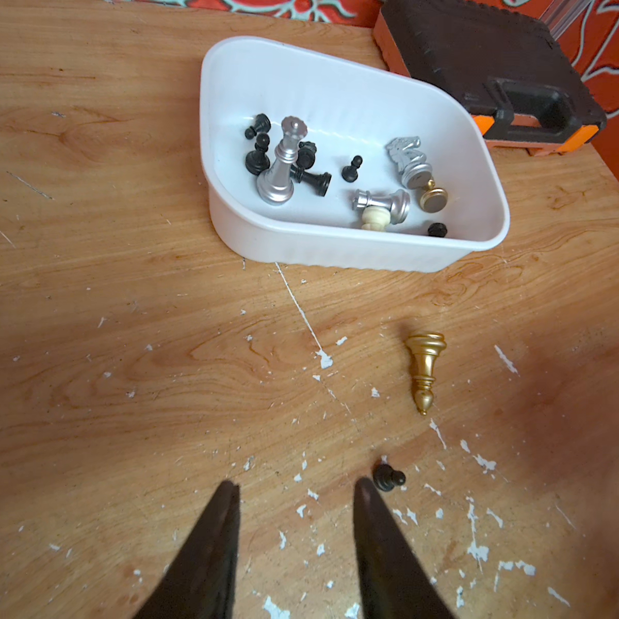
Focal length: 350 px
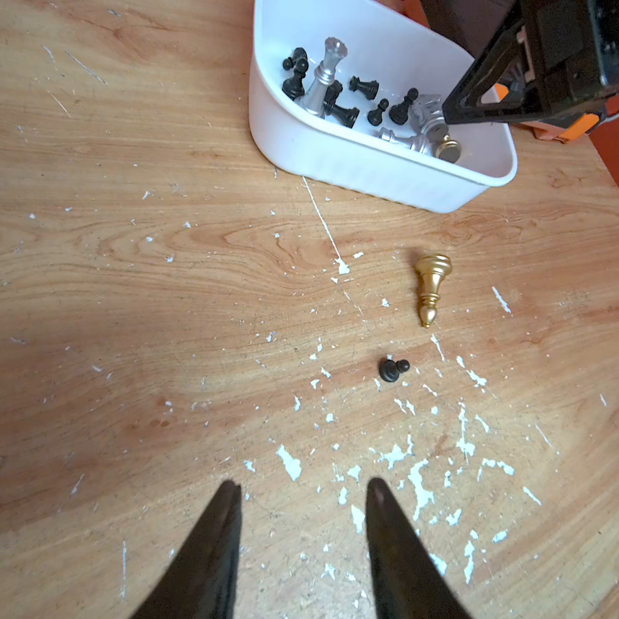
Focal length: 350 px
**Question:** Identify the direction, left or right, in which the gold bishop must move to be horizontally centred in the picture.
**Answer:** left

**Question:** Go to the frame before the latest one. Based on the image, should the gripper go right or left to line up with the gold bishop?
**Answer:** right

